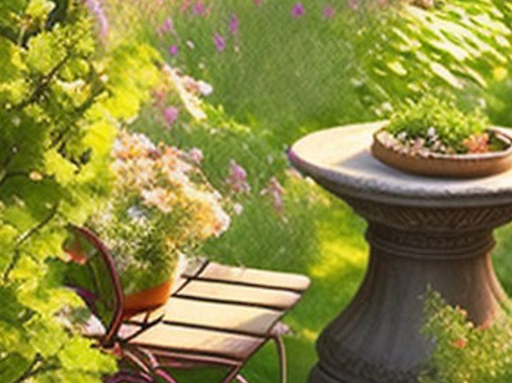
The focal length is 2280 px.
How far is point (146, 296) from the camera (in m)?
6.184
